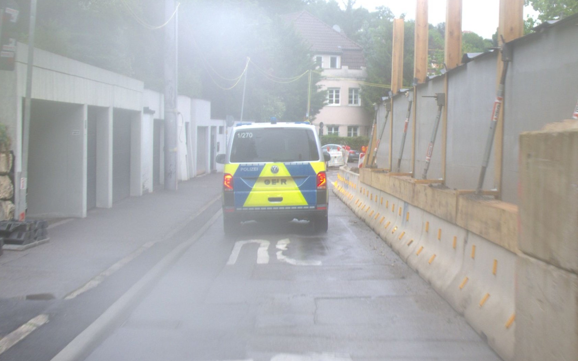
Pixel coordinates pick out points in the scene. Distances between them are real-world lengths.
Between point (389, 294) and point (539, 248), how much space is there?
439 cm

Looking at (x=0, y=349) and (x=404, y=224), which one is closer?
(x=0, y=349)

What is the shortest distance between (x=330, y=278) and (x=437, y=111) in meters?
5.99

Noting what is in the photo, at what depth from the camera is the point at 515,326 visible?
8.46 metres

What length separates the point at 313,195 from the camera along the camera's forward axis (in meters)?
19.4

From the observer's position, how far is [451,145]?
16.6m

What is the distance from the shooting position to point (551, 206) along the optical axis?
23.7 ft

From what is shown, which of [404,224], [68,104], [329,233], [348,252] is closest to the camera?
[348,252]

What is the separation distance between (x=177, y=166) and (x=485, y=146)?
24.8 meters

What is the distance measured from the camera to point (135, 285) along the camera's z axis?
456 inches

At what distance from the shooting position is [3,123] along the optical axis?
16121mm

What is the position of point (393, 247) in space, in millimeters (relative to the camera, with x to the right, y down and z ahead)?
(1475, 944, 16512)

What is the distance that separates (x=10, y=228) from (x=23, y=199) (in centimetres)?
180

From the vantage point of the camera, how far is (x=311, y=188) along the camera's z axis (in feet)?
71.1

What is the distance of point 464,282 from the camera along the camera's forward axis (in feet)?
36.5

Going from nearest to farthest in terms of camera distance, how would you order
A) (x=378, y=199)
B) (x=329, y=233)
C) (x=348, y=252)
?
1. (x=348, y=252)
2. (x=329, y=233)
3. (x=378, y=199)

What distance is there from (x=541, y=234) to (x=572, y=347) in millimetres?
1100

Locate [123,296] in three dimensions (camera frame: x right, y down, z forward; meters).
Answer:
(-1.51, 1.06, 10.71)

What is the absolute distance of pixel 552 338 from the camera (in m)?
7.07

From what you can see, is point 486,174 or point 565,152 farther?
point 486,174

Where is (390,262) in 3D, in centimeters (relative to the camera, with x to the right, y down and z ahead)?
(126, 102, 1457)

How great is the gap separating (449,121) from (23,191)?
20.5 feet

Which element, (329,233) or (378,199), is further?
(378,199)
